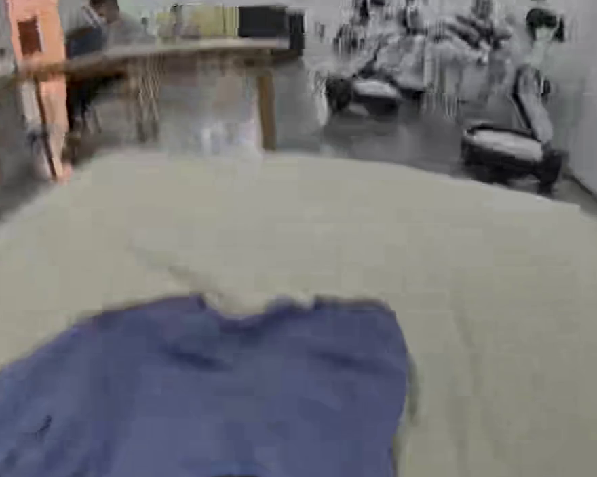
Relative to the camera, pixel (482, 30) sits at a depth of 1.94 meters.
From the look of it, pixel (339, 316) is 0.47 meters from the camera.
Relative to pixel (112, 232), pixel (64, 168) is further back by 1.70 meters.
Pixel (406, 284) sits 0.57 meters from the camera.
